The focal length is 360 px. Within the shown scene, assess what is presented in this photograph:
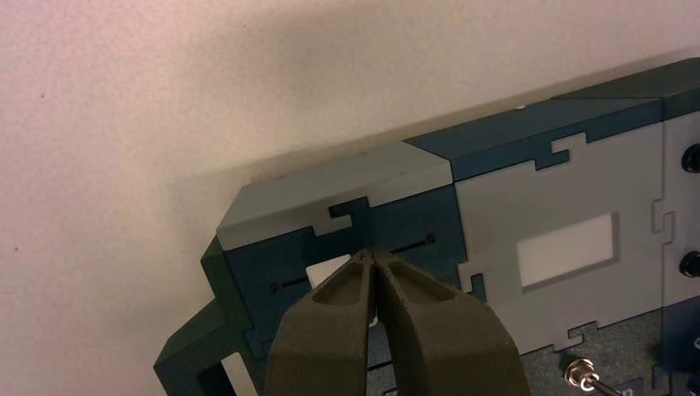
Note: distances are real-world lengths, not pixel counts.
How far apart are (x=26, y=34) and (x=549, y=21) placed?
302 millimetres

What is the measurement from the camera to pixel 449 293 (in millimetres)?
92

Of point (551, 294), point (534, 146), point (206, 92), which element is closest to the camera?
point (534, 146)

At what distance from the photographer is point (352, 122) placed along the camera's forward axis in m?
0.22

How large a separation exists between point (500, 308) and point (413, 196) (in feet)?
0.24

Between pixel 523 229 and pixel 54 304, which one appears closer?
pixel 523 229

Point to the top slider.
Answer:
(328, 271)

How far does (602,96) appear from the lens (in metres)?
0.19

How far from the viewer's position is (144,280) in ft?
0.76

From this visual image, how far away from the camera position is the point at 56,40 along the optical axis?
0.628 feet

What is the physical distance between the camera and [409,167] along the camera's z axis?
15.5 centimetres

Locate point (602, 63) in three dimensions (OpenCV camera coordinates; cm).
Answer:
(16.9, -9.1, 23.6)

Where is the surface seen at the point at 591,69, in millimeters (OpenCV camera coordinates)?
(162, -87, 236)

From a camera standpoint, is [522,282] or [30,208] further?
[30,208]

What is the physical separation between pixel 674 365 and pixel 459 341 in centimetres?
21.4

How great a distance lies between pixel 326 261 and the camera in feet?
0.50

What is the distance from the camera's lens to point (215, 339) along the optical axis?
0.15 m

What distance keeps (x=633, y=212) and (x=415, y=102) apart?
12.9 cm
